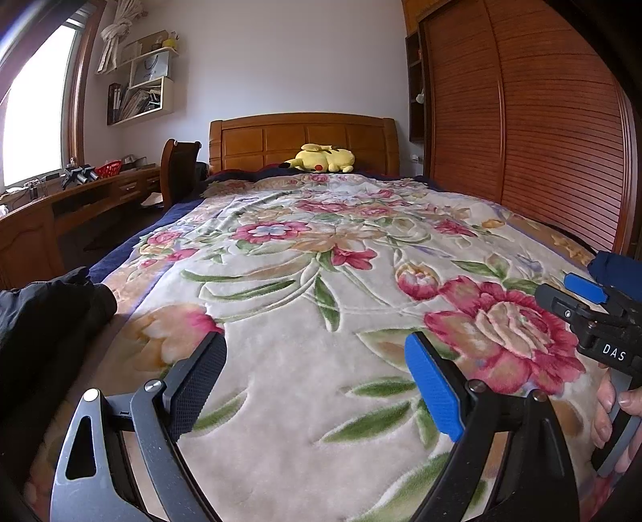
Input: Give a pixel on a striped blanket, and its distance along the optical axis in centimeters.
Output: Not in this picture
Input: distance from camera to the floral blanket at (x=305, y=321)? [centimeters] No need to be exact. Number only.
Output: 29
Input: What's the as-the-crow-flies distance from pixel (x=334, y=68) to the headboard at (x=301, y=139)? [centimeters] No need to be exact. Number only.
Output: 66
